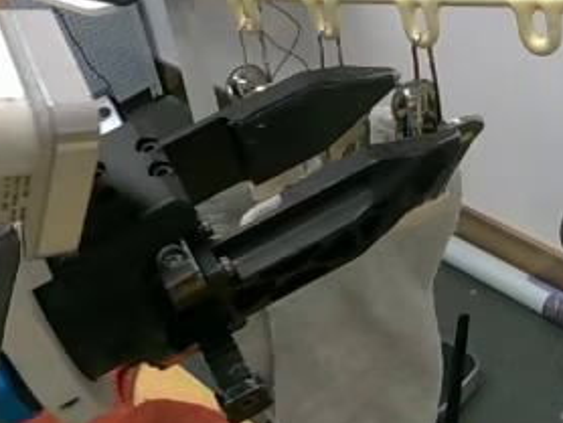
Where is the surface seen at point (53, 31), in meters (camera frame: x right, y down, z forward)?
(-0.045, -0.036, 0.154)

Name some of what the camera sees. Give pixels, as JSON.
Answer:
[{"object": "light grey sock", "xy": [357, 320]}]

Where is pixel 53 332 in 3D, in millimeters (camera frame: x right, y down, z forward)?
(-54, 29, 187)

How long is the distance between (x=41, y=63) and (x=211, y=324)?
3.15 inches

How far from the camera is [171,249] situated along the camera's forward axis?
0.618 feet

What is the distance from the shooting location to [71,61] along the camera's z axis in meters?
0.148

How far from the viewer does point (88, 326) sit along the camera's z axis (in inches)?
7.49

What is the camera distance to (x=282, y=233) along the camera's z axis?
0.200 m

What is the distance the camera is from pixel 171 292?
0.618 feet

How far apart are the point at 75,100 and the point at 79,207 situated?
2.3cm

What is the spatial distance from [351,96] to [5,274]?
146mm

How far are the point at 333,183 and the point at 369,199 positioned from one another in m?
0.010

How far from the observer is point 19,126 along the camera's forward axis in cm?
13.1

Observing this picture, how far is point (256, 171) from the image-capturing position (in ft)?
0.779

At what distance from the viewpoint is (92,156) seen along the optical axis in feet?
0.468
